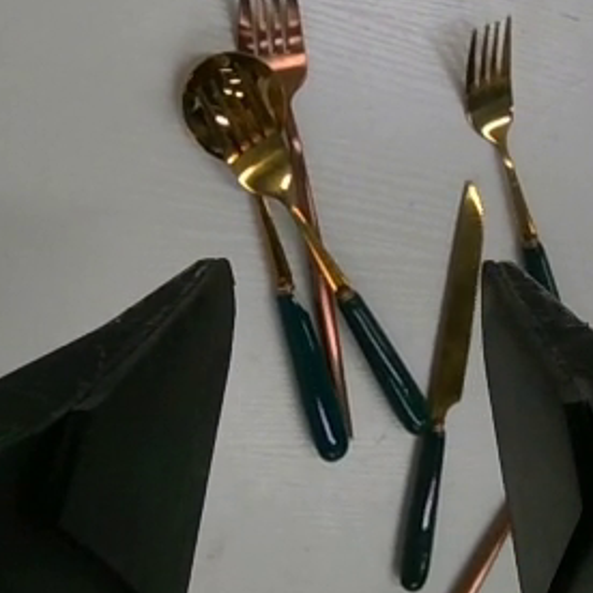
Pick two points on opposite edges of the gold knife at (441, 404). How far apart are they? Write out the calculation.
Physical size ≈ 19.3 cm
Endpoints: (410, 590), (478, 191)
Size in the image = √((478 − 410)² + (590 − 191)²) = 405 px
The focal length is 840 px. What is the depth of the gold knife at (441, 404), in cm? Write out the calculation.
Depth = focal length × physical size ÷ size in the image = 840 × 19.3 ÷ 405 = 40.0 cm
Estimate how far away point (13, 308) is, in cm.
31.9
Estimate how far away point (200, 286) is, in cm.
12.9
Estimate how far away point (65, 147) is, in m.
0.317
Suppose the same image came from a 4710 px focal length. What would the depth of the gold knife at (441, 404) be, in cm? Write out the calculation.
Depth = focal length × physical size ÷ size in the image = 4710 × 19.3 ÷ 405 = 224.5 cm
